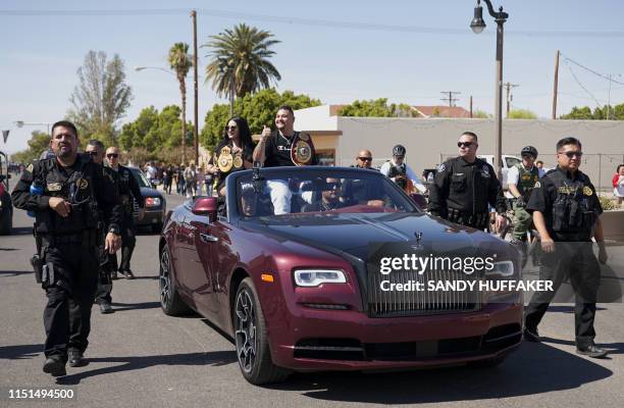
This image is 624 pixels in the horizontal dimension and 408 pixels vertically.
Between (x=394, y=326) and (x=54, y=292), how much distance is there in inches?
100

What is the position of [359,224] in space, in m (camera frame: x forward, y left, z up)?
(5.75, -0.34, -0.15)

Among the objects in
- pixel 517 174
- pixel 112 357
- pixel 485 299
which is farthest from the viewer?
pixel 517 174

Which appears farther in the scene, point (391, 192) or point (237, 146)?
point (237, 146)

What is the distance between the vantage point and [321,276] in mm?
4965

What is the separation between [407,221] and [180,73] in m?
60.7

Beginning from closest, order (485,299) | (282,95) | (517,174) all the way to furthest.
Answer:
(485,299)
(517,174)
(282,95)

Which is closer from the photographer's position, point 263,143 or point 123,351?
point 123,351

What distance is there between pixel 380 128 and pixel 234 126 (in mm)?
38621

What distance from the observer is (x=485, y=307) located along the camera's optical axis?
5195 millimetres

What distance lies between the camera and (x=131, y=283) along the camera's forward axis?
10.8 metres

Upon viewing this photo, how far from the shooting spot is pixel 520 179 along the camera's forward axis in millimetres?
12344

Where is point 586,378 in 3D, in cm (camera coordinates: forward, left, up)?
(573, -197, -125)

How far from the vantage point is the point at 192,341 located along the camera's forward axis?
699cm

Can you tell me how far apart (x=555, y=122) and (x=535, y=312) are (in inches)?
1793

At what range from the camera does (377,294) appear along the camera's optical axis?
4953 millimetres

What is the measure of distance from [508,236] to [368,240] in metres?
11.8

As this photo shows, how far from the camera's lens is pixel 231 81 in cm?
3978

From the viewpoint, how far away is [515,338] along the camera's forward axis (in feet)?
18.0

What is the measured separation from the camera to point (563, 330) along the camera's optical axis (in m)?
7.64

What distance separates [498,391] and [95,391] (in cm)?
271

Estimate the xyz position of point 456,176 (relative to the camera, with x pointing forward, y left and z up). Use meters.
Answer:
(8.14, -1.47, 0.27)

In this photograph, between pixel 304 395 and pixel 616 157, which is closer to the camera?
pixel 304 395
